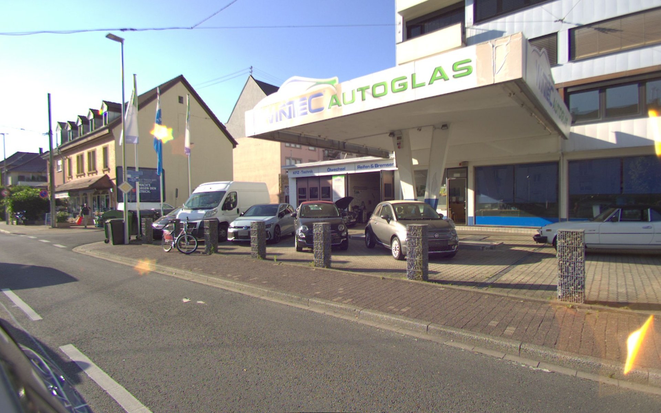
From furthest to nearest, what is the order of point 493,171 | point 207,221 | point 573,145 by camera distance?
point 493,171, point 573,145, point 207,221

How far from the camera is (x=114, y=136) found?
27.3 meters

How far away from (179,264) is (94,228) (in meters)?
22.9

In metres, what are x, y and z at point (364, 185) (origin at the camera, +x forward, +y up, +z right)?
(24.35, 1.35, 2.75)

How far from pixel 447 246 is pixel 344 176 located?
14199 mm

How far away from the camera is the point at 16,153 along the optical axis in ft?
206

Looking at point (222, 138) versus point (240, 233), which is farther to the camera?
point (222, 138)

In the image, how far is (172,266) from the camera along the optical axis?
8.87 meters

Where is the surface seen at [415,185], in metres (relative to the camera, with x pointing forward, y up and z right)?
(12.29, 0.69, 3.20)

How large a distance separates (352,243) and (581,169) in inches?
389

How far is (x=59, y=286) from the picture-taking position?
698 cm

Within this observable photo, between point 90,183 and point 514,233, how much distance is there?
30.8m

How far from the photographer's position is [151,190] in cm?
2951

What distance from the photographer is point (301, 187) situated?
24767 mm

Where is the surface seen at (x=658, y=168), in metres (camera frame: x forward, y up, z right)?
(12.43, 1.30, 12.04)

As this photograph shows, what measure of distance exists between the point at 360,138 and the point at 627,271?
912cm

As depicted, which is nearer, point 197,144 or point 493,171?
point 493,171

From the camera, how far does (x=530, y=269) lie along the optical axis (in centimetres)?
708

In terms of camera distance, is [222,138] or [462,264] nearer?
[462,264]

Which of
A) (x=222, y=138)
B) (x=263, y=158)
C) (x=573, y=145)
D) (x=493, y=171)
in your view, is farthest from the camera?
(x=263, y=158)

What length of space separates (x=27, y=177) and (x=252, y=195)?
63.9 m

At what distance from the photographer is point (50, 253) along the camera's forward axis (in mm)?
12950

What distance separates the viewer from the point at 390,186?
2011 cm
